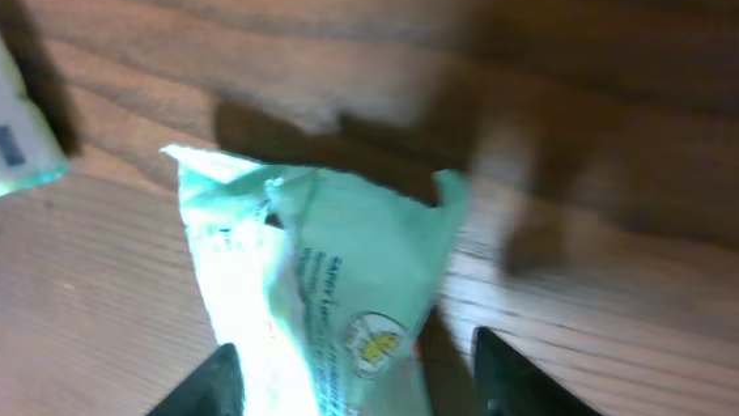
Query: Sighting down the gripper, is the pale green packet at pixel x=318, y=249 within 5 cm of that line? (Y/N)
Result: Y
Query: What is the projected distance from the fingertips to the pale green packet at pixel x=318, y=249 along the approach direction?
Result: 1.2 cm
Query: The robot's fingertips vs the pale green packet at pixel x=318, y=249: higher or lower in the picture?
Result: lower
